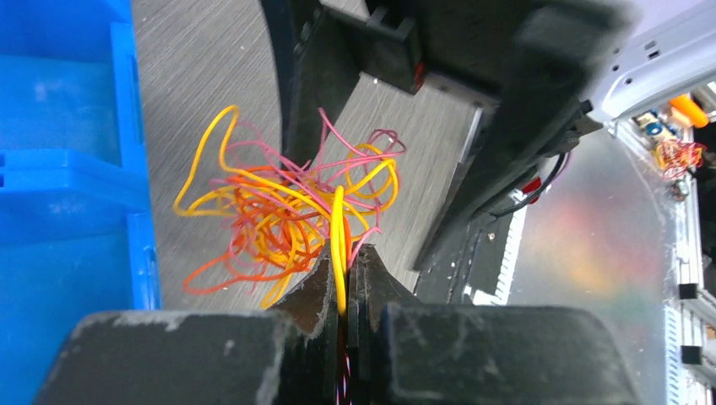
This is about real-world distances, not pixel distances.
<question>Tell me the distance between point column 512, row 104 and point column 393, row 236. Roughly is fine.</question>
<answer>297 millimetres</answer>
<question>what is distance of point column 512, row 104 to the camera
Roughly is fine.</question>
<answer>117 millimetres</answer>
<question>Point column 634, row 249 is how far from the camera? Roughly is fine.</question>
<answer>620 millimetres</answer>
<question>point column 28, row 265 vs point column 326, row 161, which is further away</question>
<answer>point column 326, row 161</answer>
